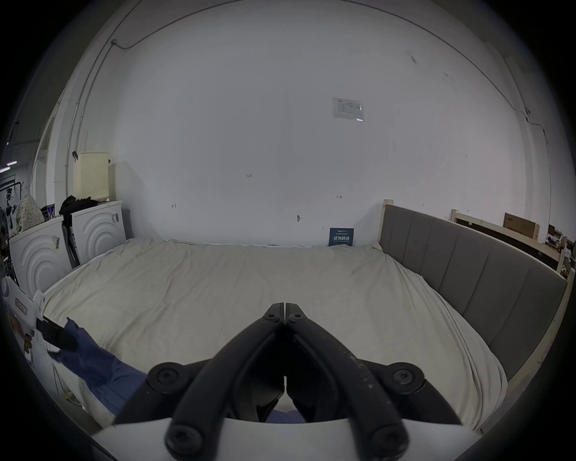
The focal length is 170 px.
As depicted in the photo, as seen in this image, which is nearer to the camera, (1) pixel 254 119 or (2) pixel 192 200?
(1) pixel 254 119

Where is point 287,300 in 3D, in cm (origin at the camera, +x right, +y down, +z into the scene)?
(-0.2, 24.2, 55.9)

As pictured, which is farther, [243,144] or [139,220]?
[139,220]

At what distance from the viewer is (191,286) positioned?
0.590m

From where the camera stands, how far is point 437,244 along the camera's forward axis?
1.699 ft

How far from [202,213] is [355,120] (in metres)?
1.283

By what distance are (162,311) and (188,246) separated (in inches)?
25.73

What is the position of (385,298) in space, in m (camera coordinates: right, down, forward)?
(0.355, 0.246, 0.530)

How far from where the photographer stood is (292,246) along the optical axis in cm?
119.8

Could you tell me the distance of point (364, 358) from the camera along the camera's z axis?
12.57 inches

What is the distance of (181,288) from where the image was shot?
566 millimetres

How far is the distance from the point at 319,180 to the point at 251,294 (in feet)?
2.717

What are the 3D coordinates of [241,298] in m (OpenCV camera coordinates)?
(-0.164, 0.238, 0.558)

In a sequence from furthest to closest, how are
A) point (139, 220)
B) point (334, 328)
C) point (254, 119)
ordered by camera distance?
point (139, 220), point (254, 119), point (334, 328)

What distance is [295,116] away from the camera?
3.181 feet

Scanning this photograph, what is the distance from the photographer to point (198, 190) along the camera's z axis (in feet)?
3.643

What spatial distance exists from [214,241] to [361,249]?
41.22 inches

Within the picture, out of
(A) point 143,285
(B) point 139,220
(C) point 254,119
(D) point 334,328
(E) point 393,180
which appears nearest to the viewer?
(D) point 334,328

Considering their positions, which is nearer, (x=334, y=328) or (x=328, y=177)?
(x=334, y=328)

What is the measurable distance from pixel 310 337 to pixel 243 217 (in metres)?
1.143

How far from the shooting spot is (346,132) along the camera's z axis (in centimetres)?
99.0

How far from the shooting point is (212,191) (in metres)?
1.113

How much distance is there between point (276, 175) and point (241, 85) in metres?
0.748
